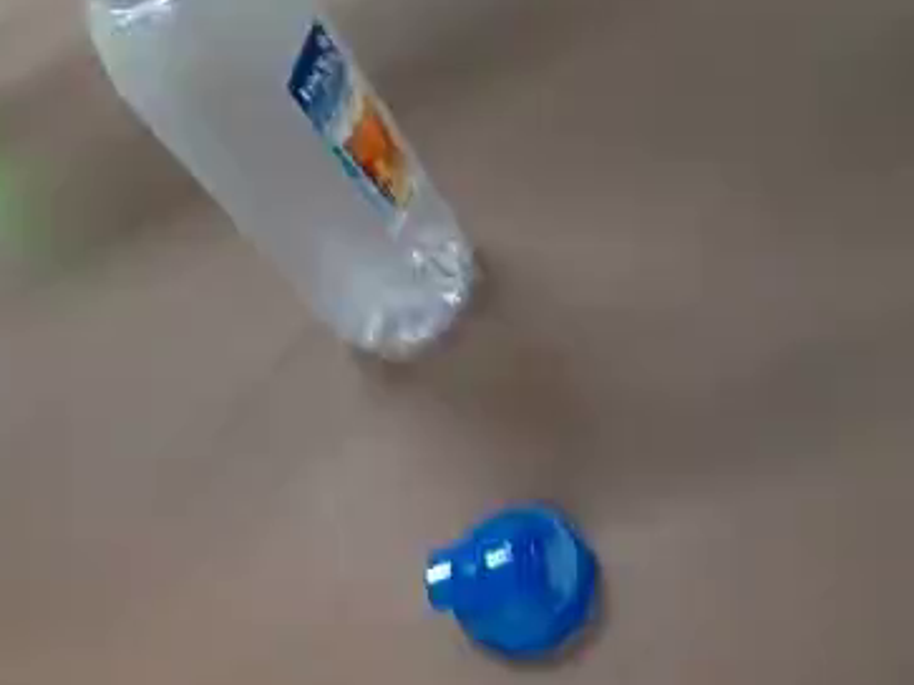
[request] With y measured downward from the top of the image, whose center has the higher y number, the bottle near (215,41) or the small blue cap near (517,583)?
[reply] the small blue cap
[request] From the camera's viewpoint, on which side of the small printed label near (333,96) is the small blue cap near (517,583) not located: left or right?
[reply] left
[request] If only a small saucer is free to put one down on, which would fit on it more easily, the small printed label near (333,96) or the bottle near (215,41)?
[reply] the small printed label
[request] If someone assumed the small printed label near (333,96) was exactly as large as the bottle near (215,41), would they overestimate or underestimate the size of the small printed label near (333,96)?
[reply] overestimate
[request] If the wrist camera rolled 180 degrees about its lens axis, on which side of the small blue cap near (517,583) would the bottle near (215,41) appear, right or left?
[reply] right
